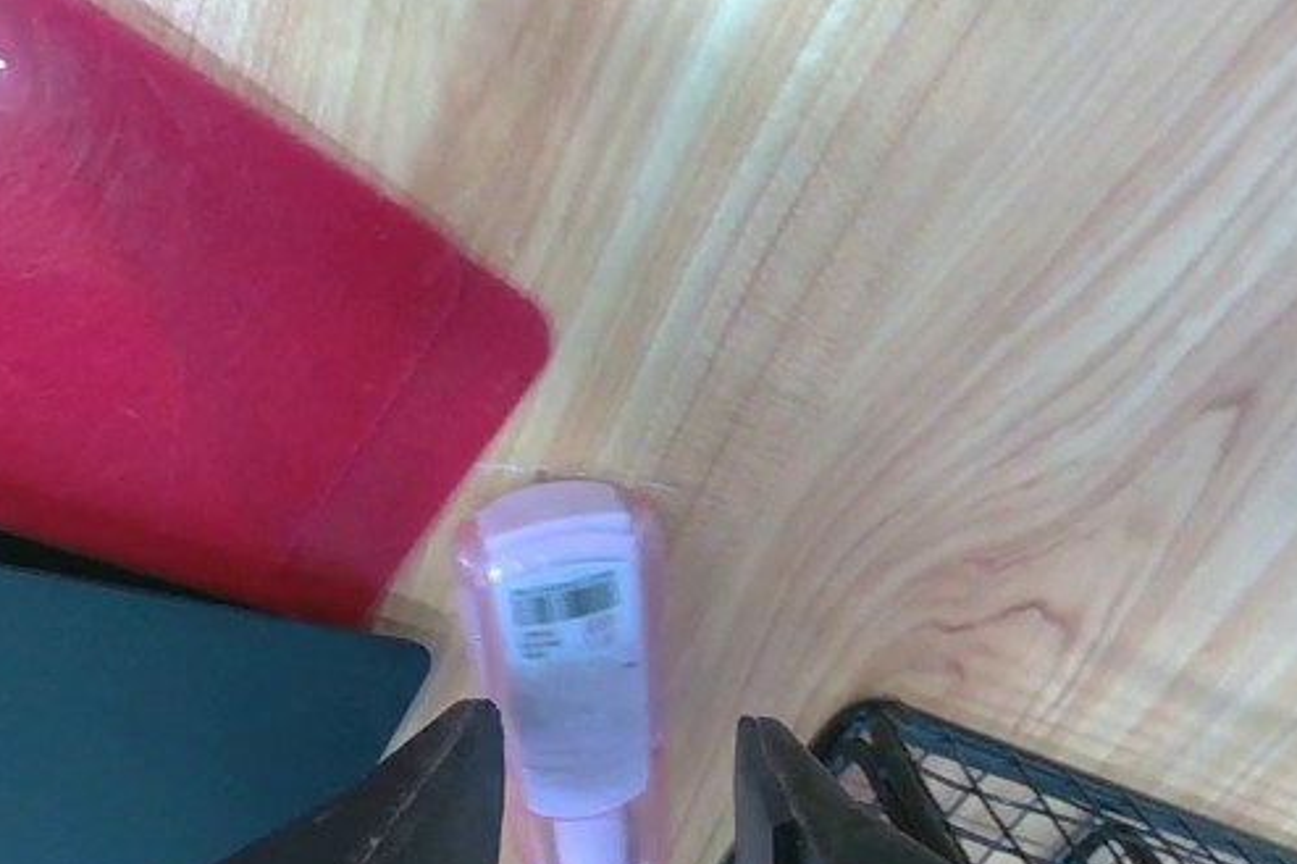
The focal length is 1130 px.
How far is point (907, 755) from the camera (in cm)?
16.8
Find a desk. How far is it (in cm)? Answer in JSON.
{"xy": [1185, 371], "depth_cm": 15.6}
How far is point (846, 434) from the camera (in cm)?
15.2
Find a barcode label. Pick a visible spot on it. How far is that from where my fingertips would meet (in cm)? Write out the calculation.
Where the fingertips would meet: pixel (612, 736), depth ≈ 14.9 cm
Barcode label: pixel (568, 670), depth ≈ 14.9 cm
Forward = object depth − fingertip depth = 14.9 − 14.9 = 0.0 cm
Right of the fingertips ≈ -0.6 cm
Down from the fingertips ≈ -0.9 cm
Total distance = √(forward² + right² + down²) = √(0.0² + (-0.6)² + (-0.9)²) = 1.1 cm
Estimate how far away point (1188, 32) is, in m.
0.130
